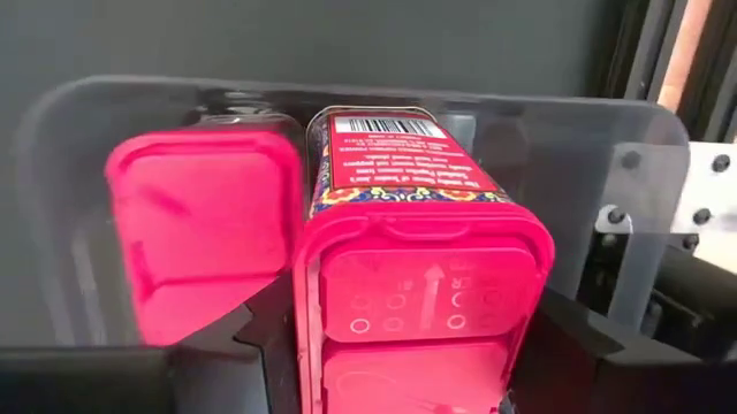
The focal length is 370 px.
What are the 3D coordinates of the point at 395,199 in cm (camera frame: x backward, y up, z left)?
(-7.2, 0.2, -0.5)

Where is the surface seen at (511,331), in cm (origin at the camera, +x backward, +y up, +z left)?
(-7.6, -2.5, -2.9)

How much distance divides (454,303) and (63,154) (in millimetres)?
183

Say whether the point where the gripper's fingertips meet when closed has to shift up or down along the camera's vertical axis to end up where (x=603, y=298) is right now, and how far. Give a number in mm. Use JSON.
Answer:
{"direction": "down", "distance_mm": 27}

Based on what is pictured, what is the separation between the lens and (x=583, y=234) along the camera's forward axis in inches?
7.86

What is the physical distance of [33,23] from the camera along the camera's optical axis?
0.497 feet

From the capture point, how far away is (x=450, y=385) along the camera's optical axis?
3.20 inches

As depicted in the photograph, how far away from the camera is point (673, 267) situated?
169 millimetres

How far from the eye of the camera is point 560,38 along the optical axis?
0.19 m

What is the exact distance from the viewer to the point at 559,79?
0.641 ft

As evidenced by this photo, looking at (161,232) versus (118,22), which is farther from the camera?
(118,22)

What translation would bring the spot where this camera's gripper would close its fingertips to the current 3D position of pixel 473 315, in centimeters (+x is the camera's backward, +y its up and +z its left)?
(3.6, -0.3, -1.0)

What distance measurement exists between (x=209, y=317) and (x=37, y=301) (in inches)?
5.58

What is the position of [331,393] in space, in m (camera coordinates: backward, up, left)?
(-0.078, -0.039, 0.008)

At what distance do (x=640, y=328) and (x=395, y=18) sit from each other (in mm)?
181

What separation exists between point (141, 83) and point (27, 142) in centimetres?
5.8

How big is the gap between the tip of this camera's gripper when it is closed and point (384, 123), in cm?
4.6

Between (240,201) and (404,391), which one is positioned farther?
(240,201)

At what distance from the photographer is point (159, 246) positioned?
0.338ft

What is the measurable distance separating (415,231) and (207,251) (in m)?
0.07

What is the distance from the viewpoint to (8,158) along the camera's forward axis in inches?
6.49

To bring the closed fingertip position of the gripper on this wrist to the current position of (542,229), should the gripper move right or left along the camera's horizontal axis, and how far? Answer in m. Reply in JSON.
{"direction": "right", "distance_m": 0.022}

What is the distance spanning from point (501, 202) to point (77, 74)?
0.603 feet

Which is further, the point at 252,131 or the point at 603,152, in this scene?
the point at 603,152

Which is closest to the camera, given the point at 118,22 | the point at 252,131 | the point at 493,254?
the point at 493,254

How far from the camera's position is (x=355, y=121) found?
0.391 feet

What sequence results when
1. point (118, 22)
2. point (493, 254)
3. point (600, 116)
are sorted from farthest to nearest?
point (600, 116) → point (118, 22) → point (493, 254)
